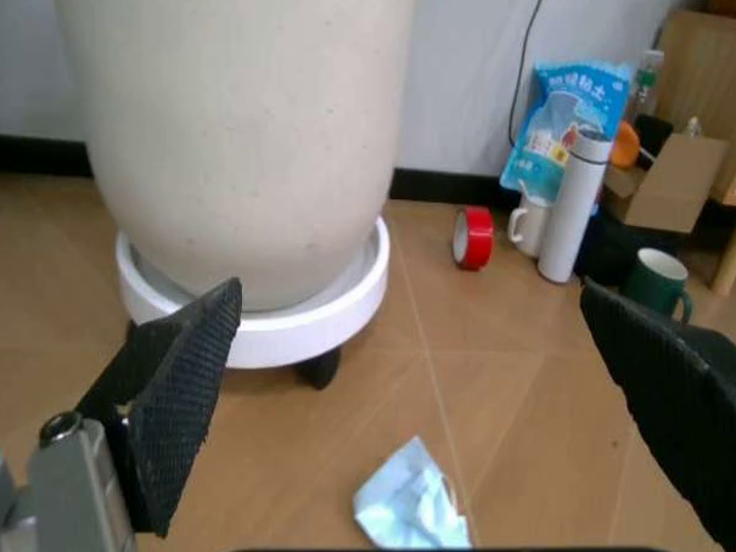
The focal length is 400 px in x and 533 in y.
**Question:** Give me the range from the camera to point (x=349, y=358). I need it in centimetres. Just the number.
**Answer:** 58.7

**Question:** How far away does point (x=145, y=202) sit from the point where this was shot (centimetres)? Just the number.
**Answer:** 38.9

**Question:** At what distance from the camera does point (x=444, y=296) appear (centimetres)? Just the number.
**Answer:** 72.2

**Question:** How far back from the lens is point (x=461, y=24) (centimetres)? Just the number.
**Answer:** 85.2

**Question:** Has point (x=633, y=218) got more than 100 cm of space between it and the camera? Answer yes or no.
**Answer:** no

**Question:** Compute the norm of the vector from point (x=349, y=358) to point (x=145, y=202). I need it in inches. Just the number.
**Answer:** 12.3

